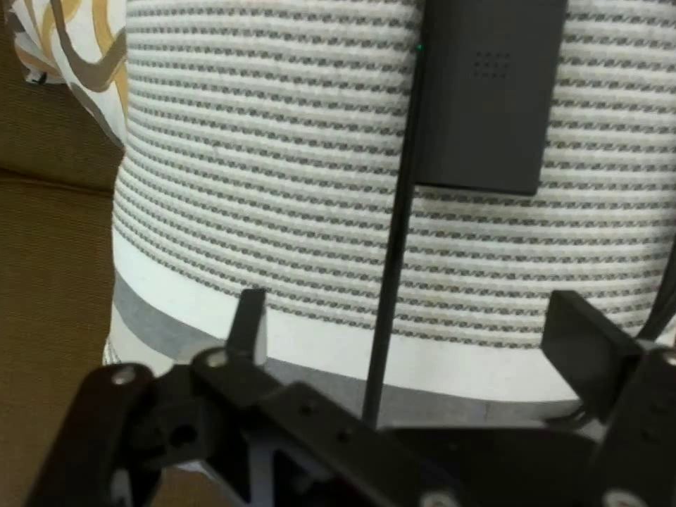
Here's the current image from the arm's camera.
Operator: Can you tell if point (x=50, y=481) is closer to the camera than point (x=412, y=366)? Format: JSON
Robot: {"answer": true}
Operator: Estimate how far from the lens the black box @ (x=489, y=106) is. Answer in cm. Format: JSON
Robot: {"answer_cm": 17.8}
Operator: How far off is point (x=121, y=68) from whoever took this picture? Answer in cm. Format: JSON
Robot: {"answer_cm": 36.0}
Operator: depth of the striped pillow @ (x=274, y=155)
Answer in cm. Format: JSON
Robot: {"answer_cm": 20.6}
Operator: From where the camera sits, does point (x=670, y=439) lie nearer than point (x=614, y=74)? Format: JSON
Robot: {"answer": true}
Operator: Along the viewing direction, how far away is point (x=662, y=129)? Answer in cm. Format: JSON
Robot: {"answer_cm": 20.0}
